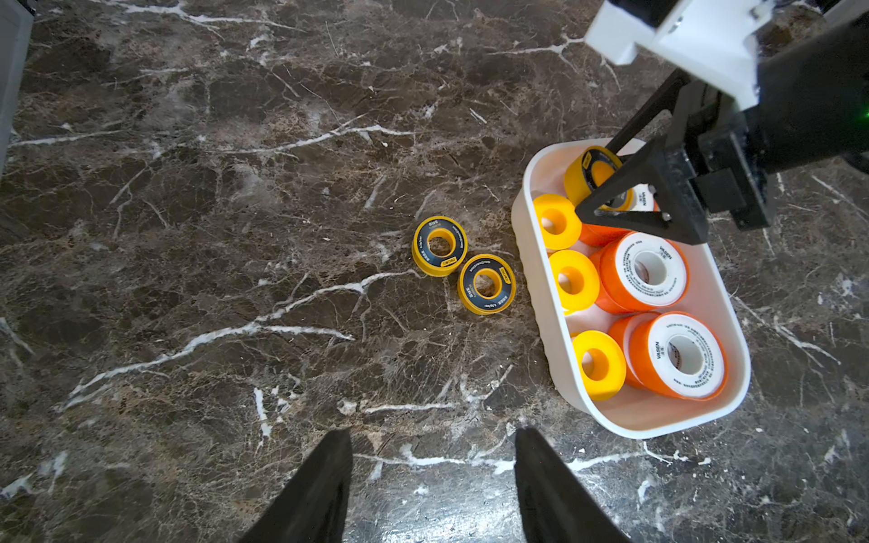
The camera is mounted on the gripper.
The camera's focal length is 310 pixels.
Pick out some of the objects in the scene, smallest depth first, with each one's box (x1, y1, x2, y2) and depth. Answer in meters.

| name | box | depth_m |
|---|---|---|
| yellow tape roll | [564, 146, 635, 211] | 0.246 |
| white plastic bin | [512, 139, 750, 439] | 0.269 |
| orange and white tape roll | [629, 312, 727, 400] | 0.278 |
| yellow tape roll | [573, 330, 626, 401] | 0.280 |
| orange and white tape roll | [607, 312, 659, 390] | 0.297 |
| orange and white tape roll | [591, 233, 689, 314] | 0.298 |
| yellow tape roll | [549, 250, 600, 314] | 0.298 |

